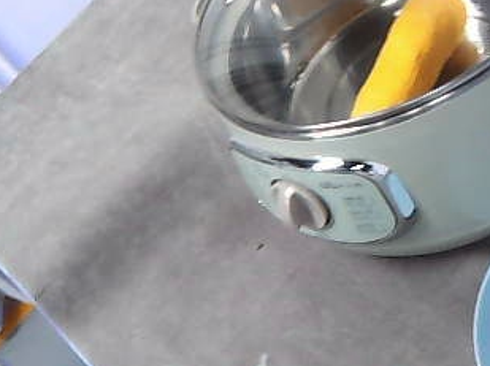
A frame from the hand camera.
Question: Does the round knob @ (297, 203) have a width larger than 20 millimetres? Return a boolean.
Answer: True

Question: The round knob won't move. To reach it, does the lid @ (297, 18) go up or down in the image?
Answer: Down

